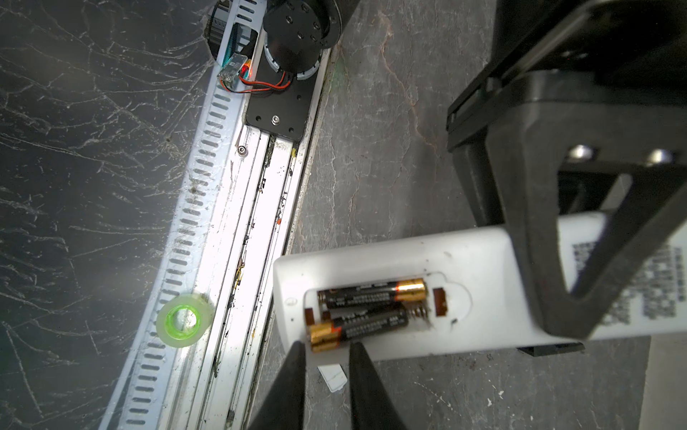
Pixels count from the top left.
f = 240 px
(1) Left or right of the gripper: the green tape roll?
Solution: left
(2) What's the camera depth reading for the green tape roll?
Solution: 26.3 cm
